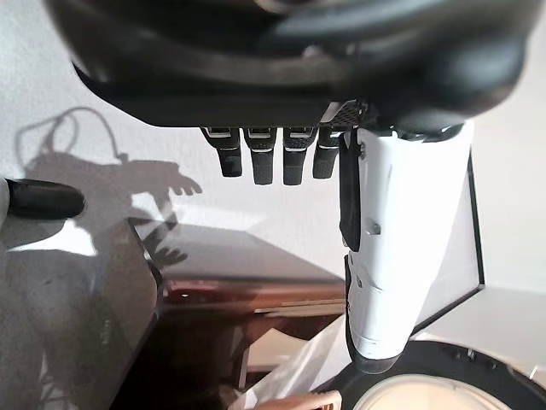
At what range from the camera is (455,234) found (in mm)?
1439

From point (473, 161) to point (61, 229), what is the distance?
182.4 centimetres

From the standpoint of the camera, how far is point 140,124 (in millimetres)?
583

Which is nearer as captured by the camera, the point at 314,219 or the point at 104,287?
the point at 104,287

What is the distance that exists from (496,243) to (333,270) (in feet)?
3.89

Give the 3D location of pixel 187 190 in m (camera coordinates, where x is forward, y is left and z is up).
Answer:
(0.631, 0.213, 0.023)

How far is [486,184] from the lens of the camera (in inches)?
58.98

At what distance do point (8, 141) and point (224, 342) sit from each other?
0.50 m

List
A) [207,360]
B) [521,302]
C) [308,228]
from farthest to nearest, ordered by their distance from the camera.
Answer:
[521,302] → [308,228] → [207,360]

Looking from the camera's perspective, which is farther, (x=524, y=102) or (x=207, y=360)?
(x=524, y=102)

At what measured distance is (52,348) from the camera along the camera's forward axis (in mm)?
478

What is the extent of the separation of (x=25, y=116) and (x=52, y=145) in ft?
0.20

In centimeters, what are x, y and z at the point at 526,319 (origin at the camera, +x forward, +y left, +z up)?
(112.8, -102.0, -49.2)

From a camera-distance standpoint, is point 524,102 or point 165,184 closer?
point 165,184

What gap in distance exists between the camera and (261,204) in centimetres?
74.0

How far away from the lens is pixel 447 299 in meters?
1.34

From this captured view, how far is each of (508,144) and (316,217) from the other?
1229mm

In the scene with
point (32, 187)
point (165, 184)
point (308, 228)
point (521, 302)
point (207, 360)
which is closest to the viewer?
point (207, 360)

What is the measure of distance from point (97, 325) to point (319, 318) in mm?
426

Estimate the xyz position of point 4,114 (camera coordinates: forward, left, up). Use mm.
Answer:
(465, 468, 146)

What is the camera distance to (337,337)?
844 millimetres

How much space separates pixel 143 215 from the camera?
22.72 inches

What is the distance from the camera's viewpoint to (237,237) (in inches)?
23.15
